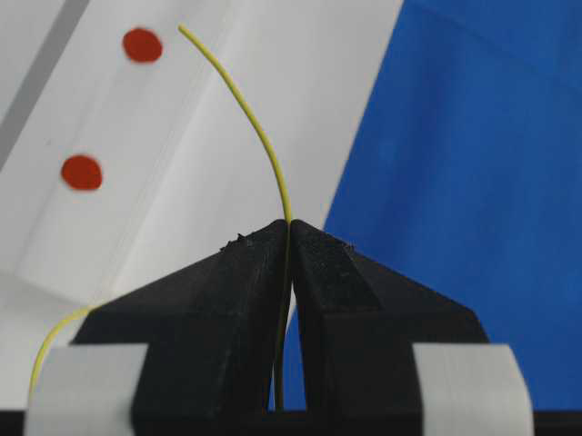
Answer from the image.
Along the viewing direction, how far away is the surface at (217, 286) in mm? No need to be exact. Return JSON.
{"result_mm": 89}

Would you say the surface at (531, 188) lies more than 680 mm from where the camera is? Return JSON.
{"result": false}

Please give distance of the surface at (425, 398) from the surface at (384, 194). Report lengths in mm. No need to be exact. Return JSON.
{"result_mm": 246}

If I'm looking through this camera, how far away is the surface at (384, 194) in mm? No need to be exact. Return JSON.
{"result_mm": 305}

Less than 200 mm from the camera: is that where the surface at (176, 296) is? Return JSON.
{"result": true}

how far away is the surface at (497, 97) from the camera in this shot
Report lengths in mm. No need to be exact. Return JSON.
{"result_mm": 331}

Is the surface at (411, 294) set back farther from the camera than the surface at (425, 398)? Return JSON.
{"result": true}

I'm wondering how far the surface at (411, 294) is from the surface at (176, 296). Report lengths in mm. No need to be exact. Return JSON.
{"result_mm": 34}

